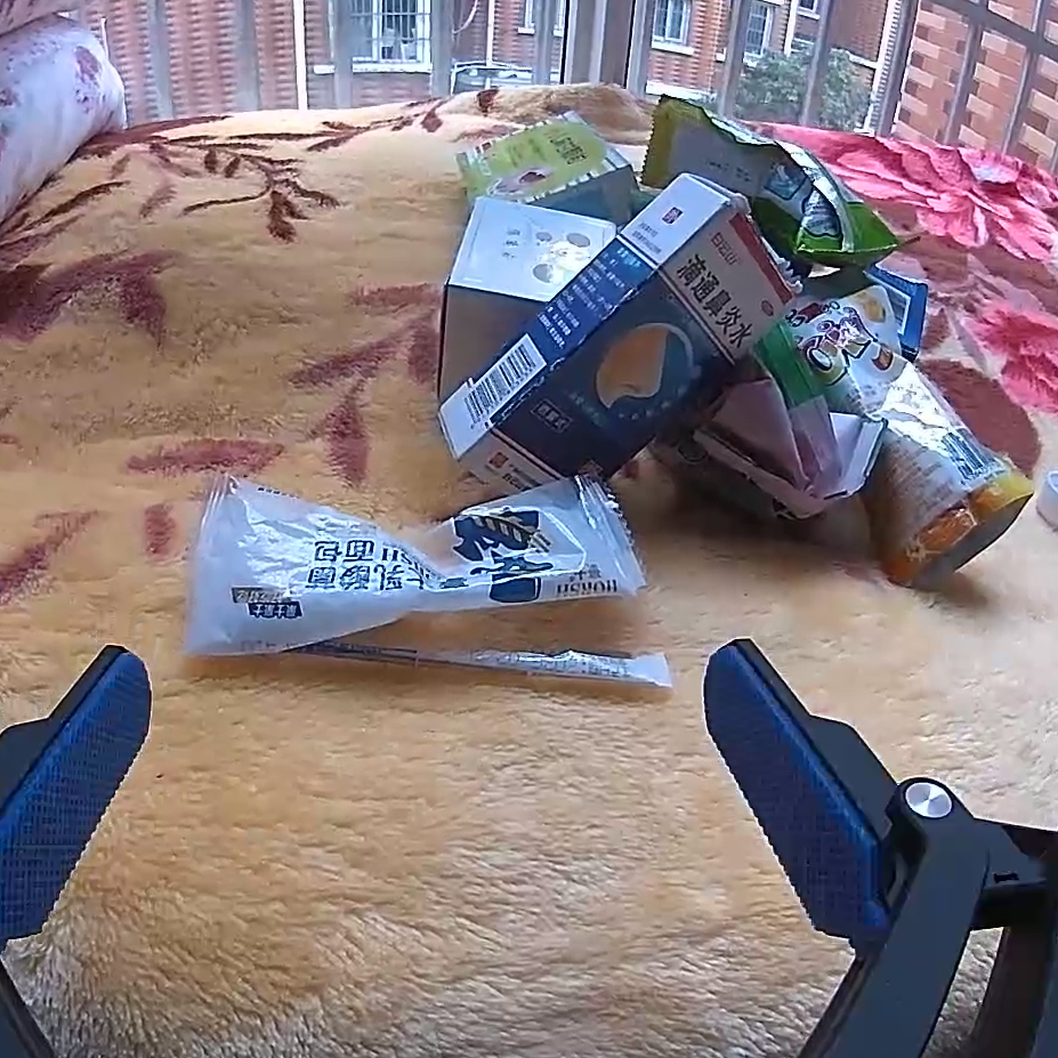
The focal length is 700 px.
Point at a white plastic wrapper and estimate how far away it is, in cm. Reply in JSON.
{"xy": [413, 570], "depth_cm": 17.2}
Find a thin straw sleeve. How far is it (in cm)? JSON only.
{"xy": [494, 660], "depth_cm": 17.4}
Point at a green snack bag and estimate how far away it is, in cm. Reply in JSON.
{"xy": [767, 195], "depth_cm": 28.6}
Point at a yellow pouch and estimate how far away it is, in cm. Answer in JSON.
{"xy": [938, 474], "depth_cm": 19.6}
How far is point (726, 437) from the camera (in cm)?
21.7
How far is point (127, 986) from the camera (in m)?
0.112
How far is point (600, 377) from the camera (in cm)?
20.7
